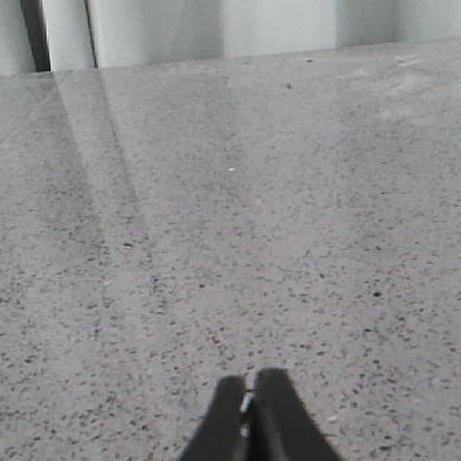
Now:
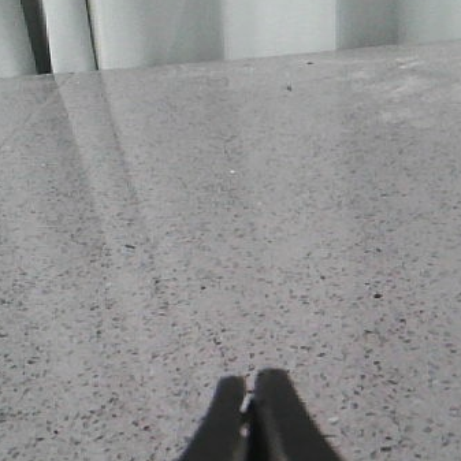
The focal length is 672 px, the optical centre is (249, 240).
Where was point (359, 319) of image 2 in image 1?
[358, 317]
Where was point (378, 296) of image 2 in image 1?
[377, 294]
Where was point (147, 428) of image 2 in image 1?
[144, 428]
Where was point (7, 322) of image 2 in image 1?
[5, 320]
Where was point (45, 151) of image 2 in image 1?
[44, 149]
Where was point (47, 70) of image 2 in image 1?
[46, 68]
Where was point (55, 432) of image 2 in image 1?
[52, 432]
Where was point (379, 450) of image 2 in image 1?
[378, 450]
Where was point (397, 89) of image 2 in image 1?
[397, 87]
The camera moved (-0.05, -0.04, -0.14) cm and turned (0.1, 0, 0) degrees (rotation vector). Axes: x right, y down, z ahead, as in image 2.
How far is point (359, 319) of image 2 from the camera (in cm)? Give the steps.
Same point in image 1: (358, 317)
Lens distortion: small
Without the rotation = (358, 317) rotated by (-0.1, 0, 0) degrees = (358, 318)
Disparity in x = 358 - 359 = -1 px, too small to triangulate
Depth by eye ≈ 26.2 cm
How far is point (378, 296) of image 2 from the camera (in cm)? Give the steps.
Same point in image 1: (377, 294)
Lens distortion: small
Without the rotation = (377, 294) rotated by (-0.1, 0, 0) degrees = (377, 295)
Disparity in x = 377 - 378 = -1 px, too small to triangulate
Depth by eye ≈ 27.4 cm
